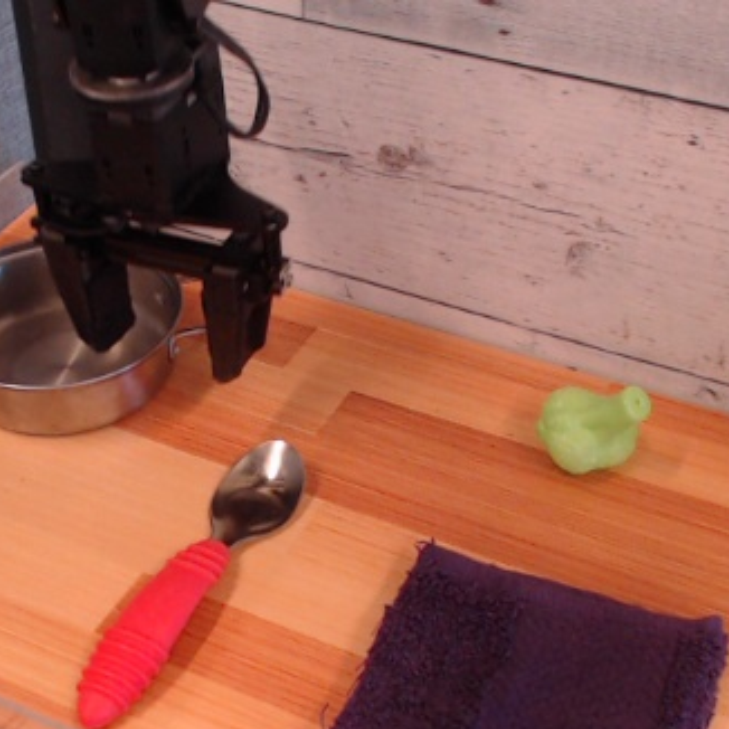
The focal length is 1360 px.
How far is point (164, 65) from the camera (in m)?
0.42
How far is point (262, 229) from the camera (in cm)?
45.2
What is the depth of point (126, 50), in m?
0.42
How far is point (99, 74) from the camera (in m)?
0.43
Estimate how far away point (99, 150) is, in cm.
45.1
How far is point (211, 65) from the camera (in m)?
0.46
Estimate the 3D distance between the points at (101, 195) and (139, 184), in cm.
1.8
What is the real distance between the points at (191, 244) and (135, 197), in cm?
2.9
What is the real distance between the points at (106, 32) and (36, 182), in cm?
7.5
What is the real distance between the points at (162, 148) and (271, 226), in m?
0.04
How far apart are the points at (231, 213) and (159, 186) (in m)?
0.03
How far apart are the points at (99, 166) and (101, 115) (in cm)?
2.0
